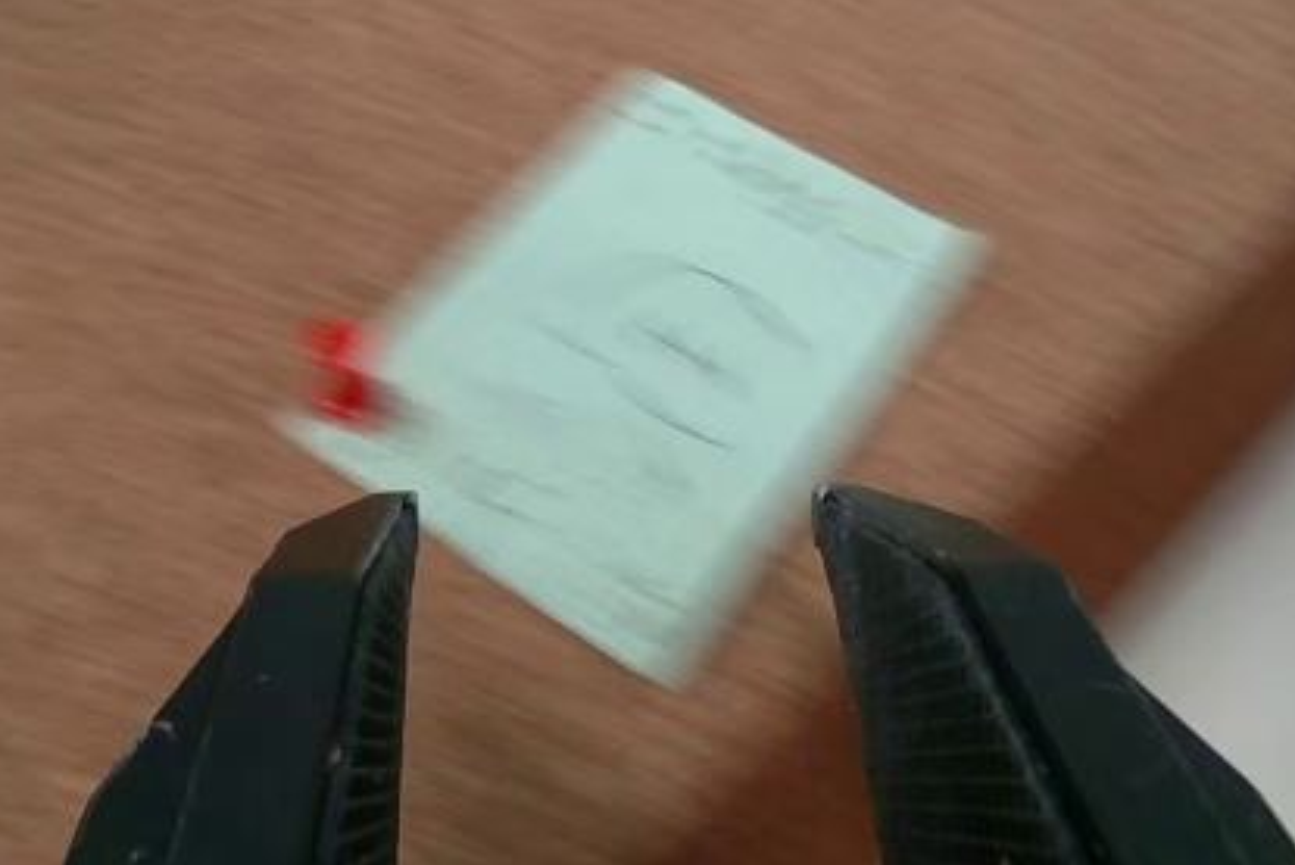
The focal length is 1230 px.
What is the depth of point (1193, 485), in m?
0.142
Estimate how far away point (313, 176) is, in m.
0.161
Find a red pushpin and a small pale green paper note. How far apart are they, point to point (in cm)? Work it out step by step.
Red pushpin: at (347, 395), depth ~ 14.1 cm
Small pale green paper note: at (631, 373), depth ~ 14.8 cm
Offset in the image plane ~ 3.3 cm
Depth offset = 14.8 - 14.1 = 0.7 cm
Distance = sqrt(offset in the image plane**2 + depth offset**2) = sqrt(3.3**2 + 0.7**2) = 3.4 cm
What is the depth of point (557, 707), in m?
0.126
